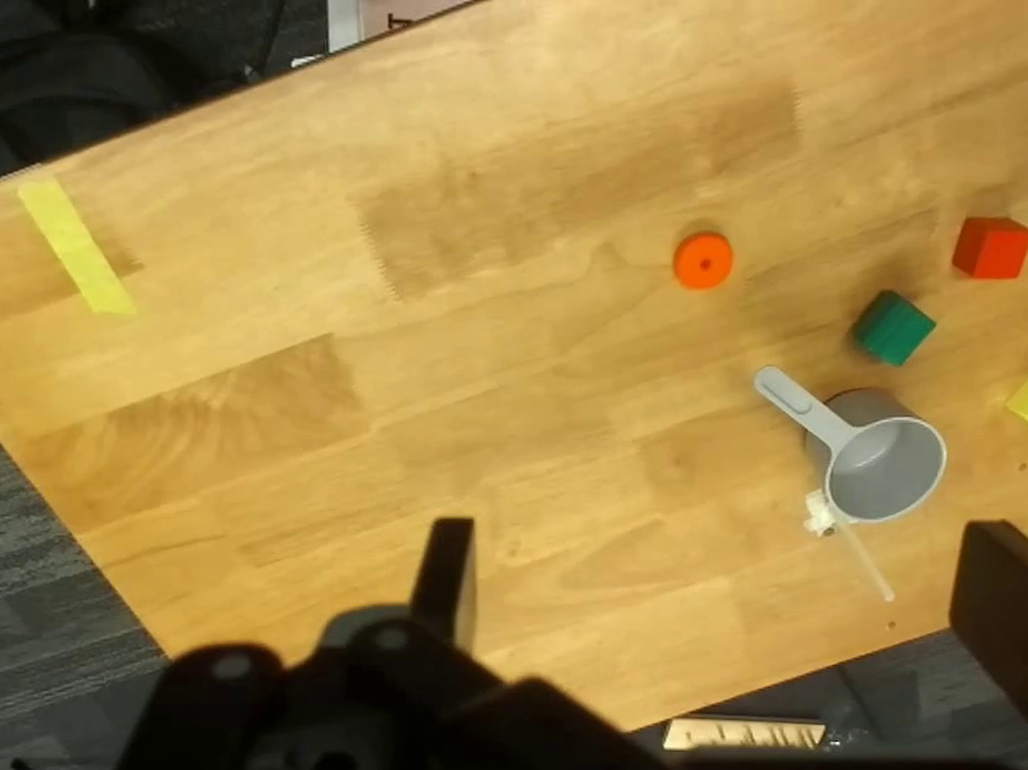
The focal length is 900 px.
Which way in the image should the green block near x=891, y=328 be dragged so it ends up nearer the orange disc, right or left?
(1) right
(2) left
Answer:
(2) left
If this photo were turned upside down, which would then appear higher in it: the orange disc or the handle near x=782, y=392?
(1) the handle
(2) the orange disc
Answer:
(1) the handle
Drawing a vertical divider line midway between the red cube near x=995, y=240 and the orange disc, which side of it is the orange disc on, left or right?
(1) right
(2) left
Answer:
(2) left
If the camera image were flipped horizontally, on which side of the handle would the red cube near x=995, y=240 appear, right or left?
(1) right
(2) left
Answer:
(2) left
